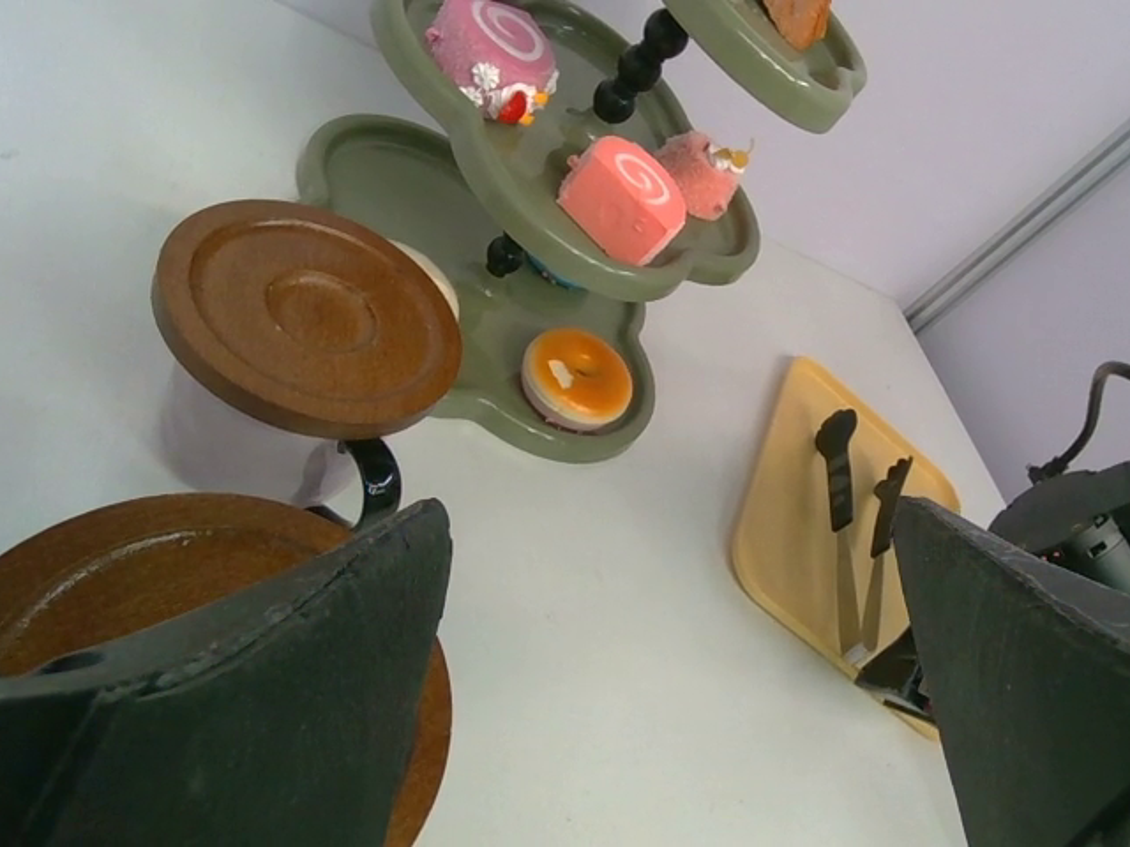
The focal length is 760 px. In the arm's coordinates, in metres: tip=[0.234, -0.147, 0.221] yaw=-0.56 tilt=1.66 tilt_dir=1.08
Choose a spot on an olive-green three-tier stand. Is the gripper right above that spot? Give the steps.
Olive-green three-tier stand: pixel (481, 186)
Spot straight below the gripper: (313, 822)
Gap right in the image ≈ -0.044 m (as if seen from straight overhead; perspective puts the point's pixel right of the landing spot)
Gap up in the image ≈ 0.223 m
Image right, in the arm's axes = (cos(yaw), sin(yaw)) = (cos(-0.56), sin(-0.56)) = (0.847, -0.531)
Image up, in the arm's axes = (-sin(yaw), cos(yaw)) = (0.531, 0.847)
Move = gap right × image right + gap up × image up = -0.044 × (0.847, -0.531) + 0.223 × (0.531, 0.847) = (0.081, 0.212) m
Goal = tip + move = (0.234, -0.147) + (0.081, 0.212) = (0.315, 0.065) m
Length of the move = √(0.081² + 0.212²) = 0.227 m
Lined up (within 0.02 m)? 0.227 ≥ 0.02, so no
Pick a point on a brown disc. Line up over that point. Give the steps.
Brown disc: pixel (304, 316)
Spot straight below the gripper: (313, 822)
Gap right in the image ≈ -0.080 m
Gap up in the image ≈ 0.137 m
Image right, in the arm's axes = (cos(yaw), sin(yaw)) = (cos(-0.56), sin(-0.56)) = (0.847, -0.531)
Image up, in the arm's axes = (-sin(yaw), cos(yaw)) = (0.531, 0.847)
Move = gap right × image right + gap up × image up = -0.080 × (0.847, -0.531) + 0.137 × (0.531, 0.847) = (0.005, 0.159) m
Goal = tip + move = (0.234, -0.147) + (0.005, 0.159) = (0.239, 0.012) m
Length of the move = √(0.005² + 0.159²) = 0.159 m
Lined up before moving (within 0.02 m)? 0.159 ≥ 0.02, so no
